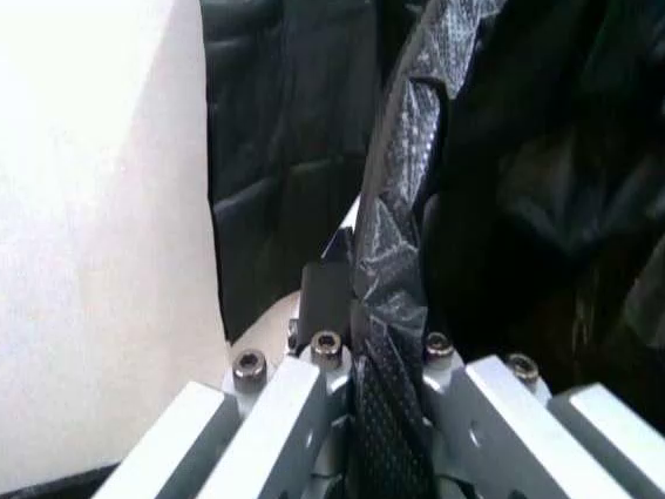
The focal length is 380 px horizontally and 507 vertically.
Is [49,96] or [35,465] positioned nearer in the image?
[49,96]

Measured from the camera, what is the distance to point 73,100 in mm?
327

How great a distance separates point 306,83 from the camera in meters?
0.367

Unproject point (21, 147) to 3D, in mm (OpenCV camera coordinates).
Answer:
(-271, -67, 325)

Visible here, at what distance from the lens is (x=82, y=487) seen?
44.6cm

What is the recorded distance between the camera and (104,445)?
0.441 m

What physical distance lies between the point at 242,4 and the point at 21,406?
0.387m

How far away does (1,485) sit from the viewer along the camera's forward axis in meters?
0.415

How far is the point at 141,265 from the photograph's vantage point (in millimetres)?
391

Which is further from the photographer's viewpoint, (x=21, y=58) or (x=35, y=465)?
(x=35, y=465)

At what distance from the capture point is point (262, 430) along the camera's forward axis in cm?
6.8

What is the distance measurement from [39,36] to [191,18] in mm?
121

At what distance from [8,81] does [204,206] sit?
0.574ft

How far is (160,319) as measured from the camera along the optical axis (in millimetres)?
416

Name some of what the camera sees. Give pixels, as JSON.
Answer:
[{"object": "garbage bag", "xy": [404, 204]}]

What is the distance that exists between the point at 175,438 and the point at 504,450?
59 millimetres

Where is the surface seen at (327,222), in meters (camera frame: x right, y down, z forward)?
(-0.004, -0.022, 0.423)
